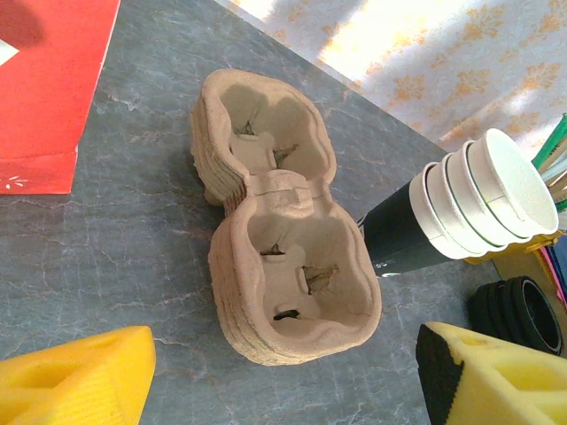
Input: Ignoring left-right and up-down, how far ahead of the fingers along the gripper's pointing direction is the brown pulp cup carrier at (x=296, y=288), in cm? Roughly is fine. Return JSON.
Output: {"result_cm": 14}
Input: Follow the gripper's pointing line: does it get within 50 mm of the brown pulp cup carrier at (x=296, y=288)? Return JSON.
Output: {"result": false}
